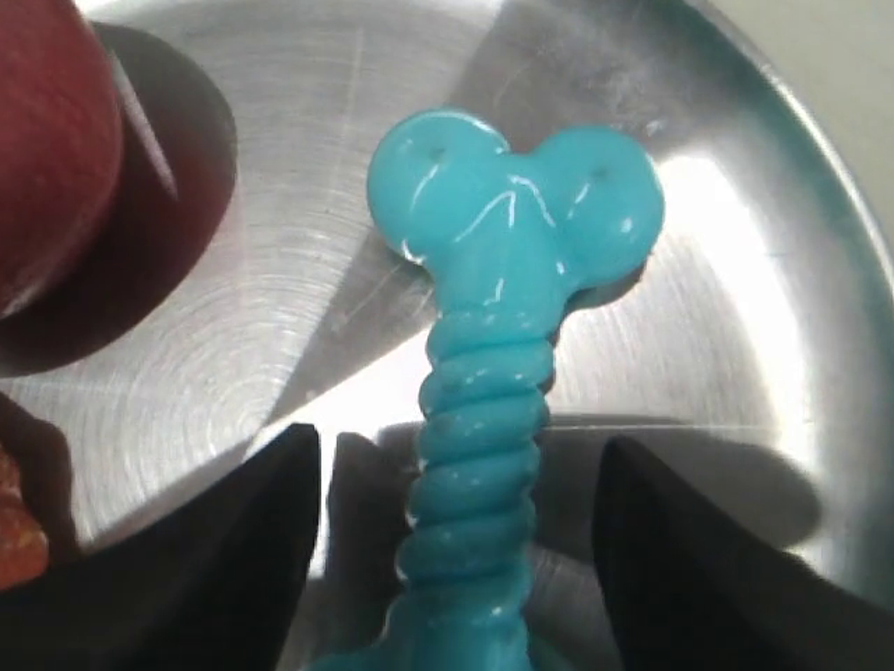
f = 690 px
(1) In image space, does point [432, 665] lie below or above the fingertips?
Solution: below
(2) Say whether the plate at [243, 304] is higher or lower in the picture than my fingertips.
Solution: higher
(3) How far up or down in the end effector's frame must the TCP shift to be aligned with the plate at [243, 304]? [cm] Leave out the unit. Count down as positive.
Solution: -2.1
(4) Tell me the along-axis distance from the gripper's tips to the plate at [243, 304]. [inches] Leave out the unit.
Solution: 1.7
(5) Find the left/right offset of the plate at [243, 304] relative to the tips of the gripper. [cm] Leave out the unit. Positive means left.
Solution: +4.5
